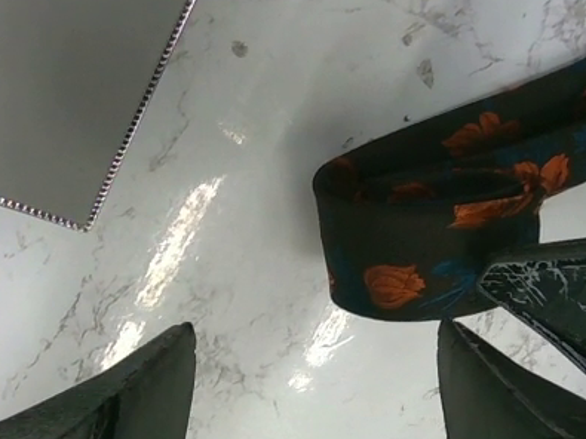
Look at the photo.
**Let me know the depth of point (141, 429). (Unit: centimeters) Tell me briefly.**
Looks like 10.2 cm.

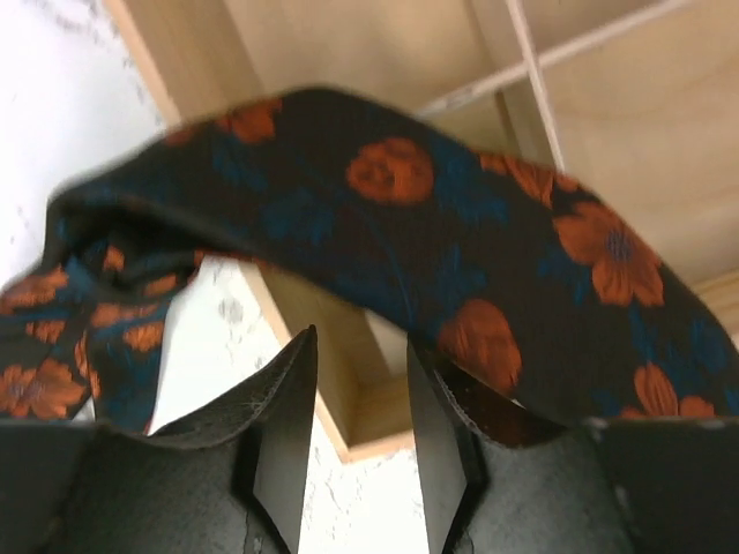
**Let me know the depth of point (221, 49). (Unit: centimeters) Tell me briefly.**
Looks like 18.4 cm.

